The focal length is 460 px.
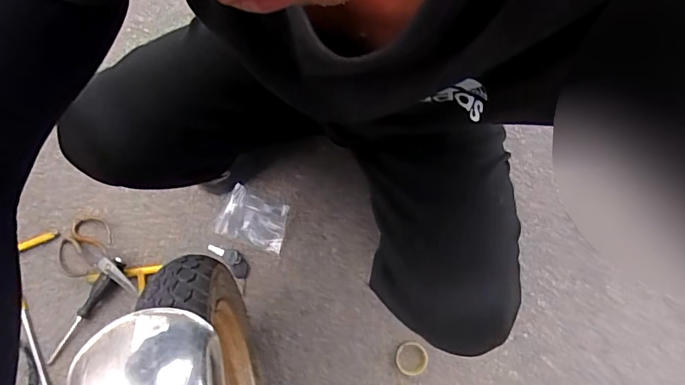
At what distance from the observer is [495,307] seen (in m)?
0.452

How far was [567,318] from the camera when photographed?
0.820 meters

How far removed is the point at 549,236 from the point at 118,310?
0.774 meters

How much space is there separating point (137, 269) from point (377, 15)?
70.0cm

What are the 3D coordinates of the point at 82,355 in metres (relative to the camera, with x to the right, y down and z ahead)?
(-0.213, 0.134, 0.381)

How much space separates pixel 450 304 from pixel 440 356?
15.98 inches

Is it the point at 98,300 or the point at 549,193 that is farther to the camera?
the point at 549,193

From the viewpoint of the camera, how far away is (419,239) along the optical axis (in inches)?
19.05

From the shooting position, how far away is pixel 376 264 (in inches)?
21.88

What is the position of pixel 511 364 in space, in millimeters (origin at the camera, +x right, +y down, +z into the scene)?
(291, 296, 799)

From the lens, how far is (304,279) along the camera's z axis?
2.719ft

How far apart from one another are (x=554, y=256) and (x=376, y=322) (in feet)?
1.140

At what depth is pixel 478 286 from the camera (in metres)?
0.455

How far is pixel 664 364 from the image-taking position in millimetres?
787

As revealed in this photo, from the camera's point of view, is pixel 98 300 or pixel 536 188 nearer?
pixel 98 300

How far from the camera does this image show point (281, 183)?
0.863 meters

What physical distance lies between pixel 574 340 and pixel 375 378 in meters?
0.354

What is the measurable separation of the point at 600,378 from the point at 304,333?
507mm

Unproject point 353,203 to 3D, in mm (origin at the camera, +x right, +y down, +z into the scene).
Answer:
(21, 21, 843)

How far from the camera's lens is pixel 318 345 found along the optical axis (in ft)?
2.652
